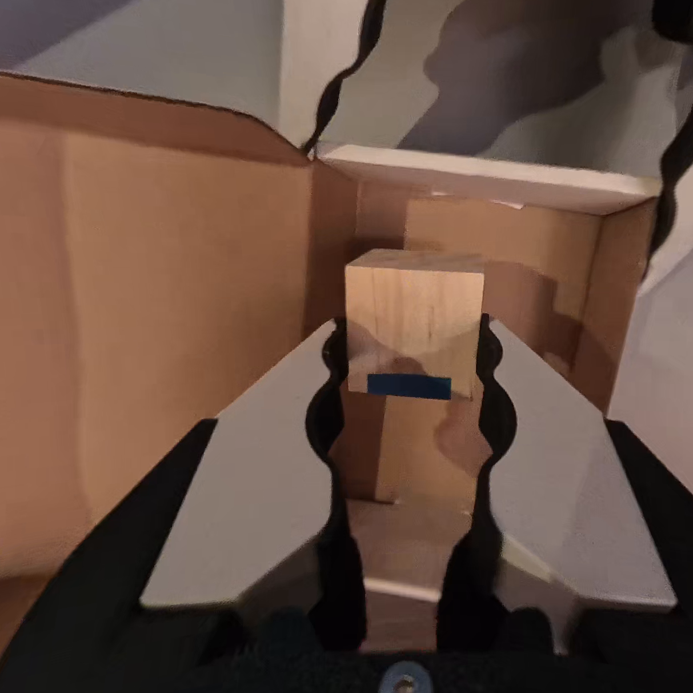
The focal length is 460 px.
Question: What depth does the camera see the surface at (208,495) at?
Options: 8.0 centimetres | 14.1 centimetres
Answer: 8.0 centimetres

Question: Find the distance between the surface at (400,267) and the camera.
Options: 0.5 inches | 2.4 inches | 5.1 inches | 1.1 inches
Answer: 5.1 inches

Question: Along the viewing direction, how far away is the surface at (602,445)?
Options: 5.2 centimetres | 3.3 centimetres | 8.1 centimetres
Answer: 8.1 centimetres

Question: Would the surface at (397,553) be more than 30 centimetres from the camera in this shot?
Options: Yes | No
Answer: No

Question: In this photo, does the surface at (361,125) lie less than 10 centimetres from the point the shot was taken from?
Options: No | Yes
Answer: No

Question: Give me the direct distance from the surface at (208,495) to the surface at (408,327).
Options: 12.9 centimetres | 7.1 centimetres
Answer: 7.1 centimetres

